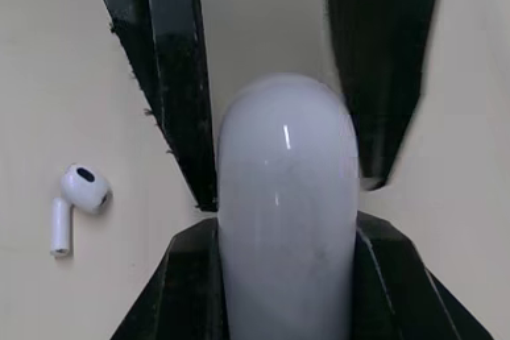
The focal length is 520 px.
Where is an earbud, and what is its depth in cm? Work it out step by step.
Position in the image: (85, 190)
Edges: (51, 234), (96, 172)
Size in pixels = √((96 − 51)² + (234 − 172)²) = 77 px
Real size ≈ 2.5 cm
Depth = focal length × real size ÷ size in pixels = 520 × 2.5 ÷ 77 = 16.9 cm
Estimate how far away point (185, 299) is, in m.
0.068
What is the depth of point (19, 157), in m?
0.178
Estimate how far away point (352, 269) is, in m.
0.077
